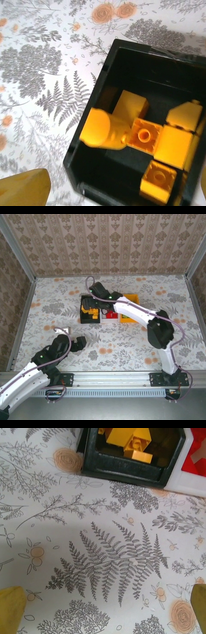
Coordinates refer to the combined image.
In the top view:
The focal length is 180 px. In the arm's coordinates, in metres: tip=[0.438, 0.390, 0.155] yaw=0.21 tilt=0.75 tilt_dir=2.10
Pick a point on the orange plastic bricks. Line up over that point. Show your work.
Orange plastic bricks: at (145, 134)
Going straight down, the gripper lands at: (155, 164)
Offset right in the image ≈ -0.006 m
Offset up in the image ≈ 0.033 m
Image right, in the arm's axes = (cos(yaw), sin(yaw)) = (cos(0.21), sin(0.21)) = (0.978, 0.208)
Image up, in the arm's axes = (-sin(yaw), cos(yaw)) = (-0.208, 0.978)
Move = offset right × image right + offset up × image up = -0.006 × (0.978, 0.208) + 0.033 × (-0.208, 0.978) = (-0.013, 0.031) m
Goal = tip + move = (0.438, 0.390) + (-0.013, 0.031) = (0.425, 0.421) m
Length of the move = √((-0.013)² + 0.031²) = 0.034 m
Lined up already (within 0.02 m)? 0.034 ≥ 0.02, so no
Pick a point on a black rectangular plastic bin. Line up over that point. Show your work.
Black rectangular plastic bin: at (158, 75)
Going straight down, the gripper lands at: (155, 164)
Offset right in the image ≈ 0.013 m
Offset up in the image ≈ 0.105 m
Image right, in the arm's axes = (cos(yaw), sin(yaw)) = (cos(0.21), sin(0.21)) = (0.978, 0.208)
Image up, in the arm's axes = (-sin(yaw), cos(yaw)) = (-0.208, 0.978)
Move = offset right × image right + offset up × image up = 0.013 × (0.978, 0.208) + 0.105 × (-0.208, 0.978) = (-0.009, 0.105) m
Goal = tip + move = (0.438, 0.390) + (-0.009, 0.105) = (0.429, 0.495) m
Length of the move = √((-0.009)² + 0.105²) = 0.105 m
Lined up already (within 0.02 m)? 0.105 ≥ 0.02, so no
